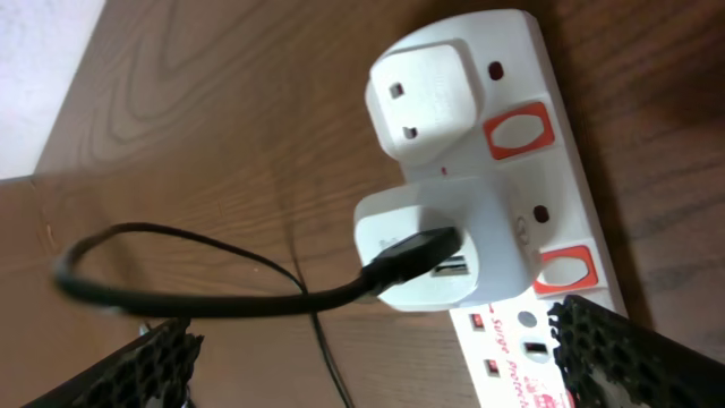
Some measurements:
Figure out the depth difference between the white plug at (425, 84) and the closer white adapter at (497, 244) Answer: About 3.0 centimeters.
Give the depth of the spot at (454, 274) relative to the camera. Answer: Approximately 12.3 centimeters.
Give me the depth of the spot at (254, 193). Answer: It's about 29.4 centimeters away.
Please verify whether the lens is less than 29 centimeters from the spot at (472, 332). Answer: Yes
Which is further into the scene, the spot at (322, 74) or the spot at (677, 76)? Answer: The spot at (322, 74) is deeper.
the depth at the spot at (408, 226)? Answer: About 13.0 centimeters from the camera.
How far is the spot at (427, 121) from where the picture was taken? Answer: About 14.7 centimeters from the camera.
